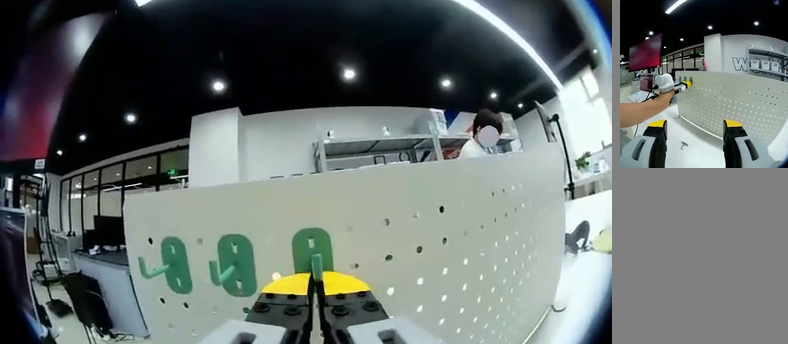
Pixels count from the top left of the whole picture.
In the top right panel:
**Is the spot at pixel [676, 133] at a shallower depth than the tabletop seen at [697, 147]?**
No.

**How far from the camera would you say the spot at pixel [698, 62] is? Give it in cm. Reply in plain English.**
The z-distance from the camera to the spot at pixel [698, 62] is 386.4 cm.

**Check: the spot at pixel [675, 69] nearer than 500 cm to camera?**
Yes.

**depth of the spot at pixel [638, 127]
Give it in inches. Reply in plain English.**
The estimated depth of the spot at pixel [638, 127] from the camera is 11.9 in.

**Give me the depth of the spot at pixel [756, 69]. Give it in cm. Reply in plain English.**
The distance from the camera to the spot at pixel [756, 69] is 160.9 cm.

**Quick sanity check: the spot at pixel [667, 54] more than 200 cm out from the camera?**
Yes.

